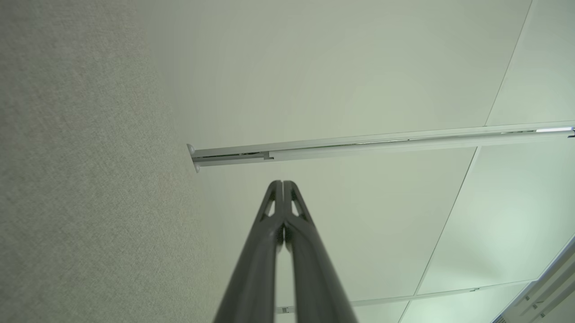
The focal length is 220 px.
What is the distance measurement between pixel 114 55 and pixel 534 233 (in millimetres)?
1805

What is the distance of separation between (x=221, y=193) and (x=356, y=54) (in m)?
0.654

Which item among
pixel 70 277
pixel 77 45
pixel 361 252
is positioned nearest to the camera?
pixel 70 277

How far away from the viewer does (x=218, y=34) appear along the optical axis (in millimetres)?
574

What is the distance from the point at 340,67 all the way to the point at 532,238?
1.443 metres

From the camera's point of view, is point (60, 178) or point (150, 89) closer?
point (60, 178)

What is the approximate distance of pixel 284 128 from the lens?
72.9cm

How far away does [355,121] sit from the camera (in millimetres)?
732

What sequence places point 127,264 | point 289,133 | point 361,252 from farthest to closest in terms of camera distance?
1. point 361,252
2. point 289,133
3. point 127,264

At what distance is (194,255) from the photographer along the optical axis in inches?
13.82

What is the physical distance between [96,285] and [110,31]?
0.243m

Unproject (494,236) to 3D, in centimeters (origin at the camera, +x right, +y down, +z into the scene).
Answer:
(105.3, 34.0, 109.0)

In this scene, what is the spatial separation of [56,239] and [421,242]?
4.148 ft

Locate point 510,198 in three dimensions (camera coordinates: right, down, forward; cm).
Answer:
(100.1, 12.9, 95.9)

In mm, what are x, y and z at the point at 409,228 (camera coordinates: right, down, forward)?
(553, 265, 1006)

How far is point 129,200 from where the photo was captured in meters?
0.215

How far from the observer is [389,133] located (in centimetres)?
75.7

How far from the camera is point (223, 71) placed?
2.040 feet

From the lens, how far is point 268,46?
60.1cm

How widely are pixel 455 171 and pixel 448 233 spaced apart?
1.205ft

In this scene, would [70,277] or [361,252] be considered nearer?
[70,277]

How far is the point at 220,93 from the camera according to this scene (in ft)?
2.134

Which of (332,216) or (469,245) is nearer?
(332,216)
